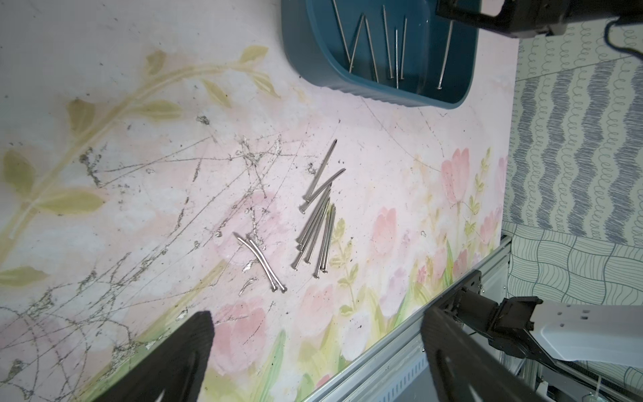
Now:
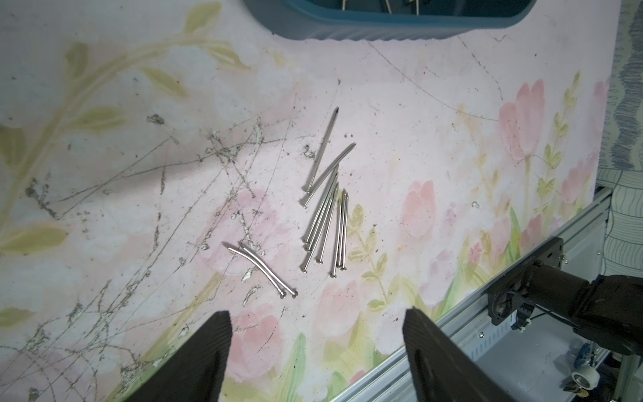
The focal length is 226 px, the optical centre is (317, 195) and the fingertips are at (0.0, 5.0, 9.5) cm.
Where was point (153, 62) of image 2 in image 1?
[211, 77]
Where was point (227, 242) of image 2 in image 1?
[237, 233]
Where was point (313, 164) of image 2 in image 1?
[313, 179]
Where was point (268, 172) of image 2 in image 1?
[279, 179]
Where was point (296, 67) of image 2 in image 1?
[311, 104]
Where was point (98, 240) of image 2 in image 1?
[130, 212]
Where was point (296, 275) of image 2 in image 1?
[287, 272]
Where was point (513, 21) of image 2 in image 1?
[453, 106]
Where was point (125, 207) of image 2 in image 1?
[161, 187]
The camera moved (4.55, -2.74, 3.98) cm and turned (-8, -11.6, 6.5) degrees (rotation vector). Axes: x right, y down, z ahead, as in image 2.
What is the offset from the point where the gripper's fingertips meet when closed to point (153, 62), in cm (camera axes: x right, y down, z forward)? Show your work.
Match in image 1: (211, 77)
Lens distortion: small
Without the rotation = (211, 77) rotated by (8, 11.6, -6.5) degrees = (242, 56)
Shift in x = 242 − 153 = 89 px
Pixels from centre = 242 − 317 = -75 px
Depth = (focal length × move right − pixels from centre × move ahead) / shift = (226 × 4.55 − (-75) × 3.98) / 89 = (1028.3 − (-298.5)) / 89 = 1326.8 / 89 = 14.9 cm
Right of the camera ≈ -10.8 cm
Down from the camera ≈ -8.3 cm
Offset = (right, down, depth) − fingertips = (-10.8, -8.3, 14.9) − (0.0, 5.0, 9.5) = (-10.8, -13.3, 5.4) cm
Between the fingers? no
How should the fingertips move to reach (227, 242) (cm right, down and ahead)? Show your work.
Match in image 1: (237, 233)
Lens distortion: small
Without the rotation = (237, 233) rotated by (8, 11.6, -6.5) degrees = (289, 206)
Shift in x = 289 − 227 = 62 px
Pixels from centre = 289 − 317 = -28 px
Depth = (focal length × move right − pixels from centre × move ahead) / shift = (226 × 4.55 − (-28) × 3.98) / 62 = (1028.3 − (-111.44)) / 62 = 1139.74 / 62 = 18.4 cm
Right of the camera ≈ -7.3 cm
Down from the camera ≈ 3.6 cm
Offset = (right, down, depth) − fingertips = (-7.3, 3.6, 18.4) − (0.0, 5.0, 9.5) = (-7.3, -1.4, 8.9) cm
Between the fingers? no
